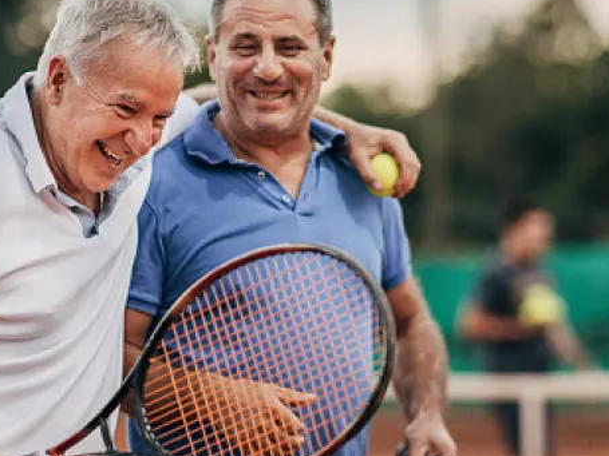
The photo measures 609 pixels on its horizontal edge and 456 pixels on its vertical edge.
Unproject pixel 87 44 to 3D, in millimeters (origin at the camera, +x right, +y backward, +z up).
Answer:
(-410, -2558, 347)

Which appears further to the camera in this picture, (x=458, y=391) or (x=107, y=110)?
(x=458, y=391)

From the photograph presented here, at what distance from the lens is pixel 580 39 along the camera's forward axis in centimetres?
4241

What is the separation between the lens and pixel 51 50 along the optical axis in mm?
2649

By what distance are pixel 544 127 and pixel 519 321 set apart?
26920 millimetres

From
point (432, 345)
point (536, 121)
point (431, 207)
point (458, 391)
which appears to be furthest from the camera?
point (536, 121)

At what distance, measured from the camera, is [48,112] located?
2639 millimetres

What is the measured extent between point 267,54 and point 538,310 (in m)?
5.19

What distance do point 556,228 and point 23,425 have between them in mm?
21891

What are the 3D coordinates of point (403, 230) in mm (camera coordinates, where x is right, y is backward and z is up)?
(241, -3298, -6)

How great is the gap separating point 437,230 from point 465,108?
741 inches

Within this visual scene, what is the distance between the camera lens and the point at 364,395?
3014mm

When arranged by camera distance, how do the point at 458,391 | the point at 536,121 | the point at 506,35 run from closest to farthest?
the point at 458,391
the point at 536,121
the point at 506,35

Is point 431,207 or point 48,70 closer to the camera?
point 48,70

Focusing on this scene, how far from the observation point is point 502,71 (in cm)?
4218

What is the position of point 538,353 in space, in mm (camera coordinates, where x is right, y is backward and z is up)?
(1416, -8229, -761)

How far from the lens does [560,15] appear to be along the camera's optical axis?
43.5 metres

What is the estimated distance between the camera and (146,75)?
8.35 feet

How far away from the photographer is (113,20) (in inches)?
100

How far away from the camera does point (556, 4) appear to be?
4333cm

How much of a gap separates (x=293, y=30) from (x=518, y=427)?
4.92 m

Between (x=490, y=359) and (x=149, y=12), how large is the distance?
598 cm
